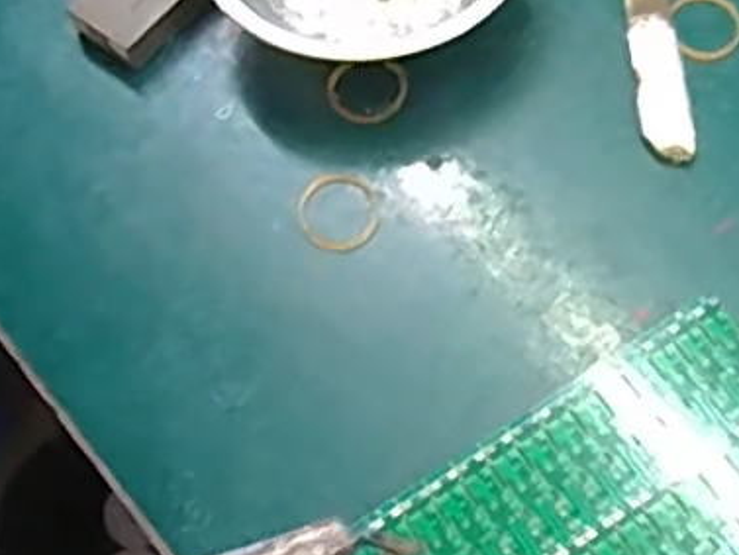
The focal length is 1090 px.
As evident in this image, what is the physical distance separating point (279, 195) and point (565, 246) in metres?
0.109

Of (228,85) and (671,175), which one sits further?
(228,85)

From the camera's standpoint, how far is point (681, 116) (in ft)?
1.321

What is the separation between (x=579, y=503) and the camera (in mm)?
342

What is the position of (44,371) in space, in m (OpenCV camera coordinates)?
(-0.115, 0.034, 0.402)

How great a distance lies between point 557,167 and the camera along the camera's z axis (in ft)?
1.334

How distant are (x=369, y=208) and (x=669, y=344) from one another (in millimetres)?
121

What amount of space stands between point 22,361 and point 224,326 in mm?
74

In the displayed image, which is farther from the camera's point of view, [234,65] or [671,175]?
[234,65]

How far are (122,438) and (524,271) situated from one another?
15.2 cm

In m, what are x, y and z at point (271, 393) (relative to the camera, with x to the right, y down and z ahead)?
(-0.034, 0.040, 0.384)

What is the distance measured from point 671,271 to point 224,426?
166 mm

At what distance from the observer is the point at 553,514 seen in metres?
0.342

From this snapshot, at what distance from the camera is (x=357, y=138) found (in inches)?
16.65

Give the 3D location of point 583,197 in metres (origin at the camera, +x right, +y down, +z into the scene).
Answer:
(0.079, -0.030, 0.400)

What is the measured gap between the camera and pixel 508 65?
1.403 ft

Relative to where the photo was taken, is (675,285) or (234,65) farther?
(234,65)

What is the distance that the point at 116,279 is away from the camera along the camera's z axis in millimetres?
407

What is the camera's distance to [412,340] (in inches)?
15.05

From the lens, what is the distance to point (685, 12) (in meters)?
0.425

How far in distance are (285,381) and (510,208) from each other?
0.103 meters
